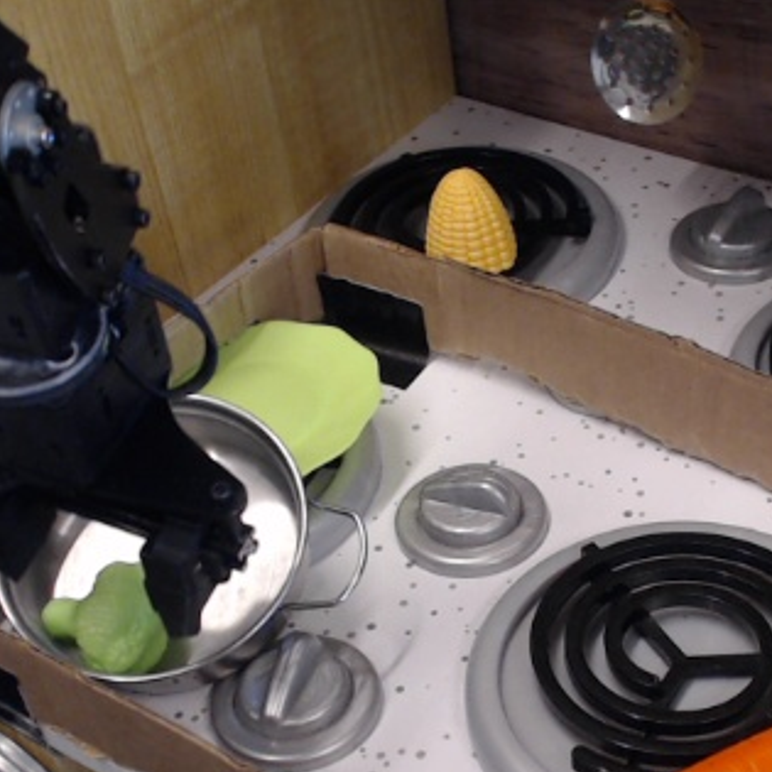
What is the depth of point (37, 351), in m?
0.338
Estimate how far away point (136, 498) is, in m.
0.380
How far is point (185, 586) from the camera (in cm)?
39.9
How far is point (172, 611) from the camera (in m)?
0.417
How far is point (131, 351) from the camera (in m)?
0.377
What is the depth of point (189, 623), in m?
0.421
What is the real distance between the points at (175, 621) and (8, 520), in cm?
5.6
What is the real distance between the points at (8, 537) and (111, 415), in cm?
7.5
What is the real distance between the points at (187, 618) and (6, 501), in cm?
6.3
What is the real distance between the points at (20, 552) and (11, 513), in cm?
1.7
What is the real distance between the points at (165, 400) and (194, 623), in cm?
6.5
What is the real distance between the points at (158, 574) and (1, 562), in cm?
6.4
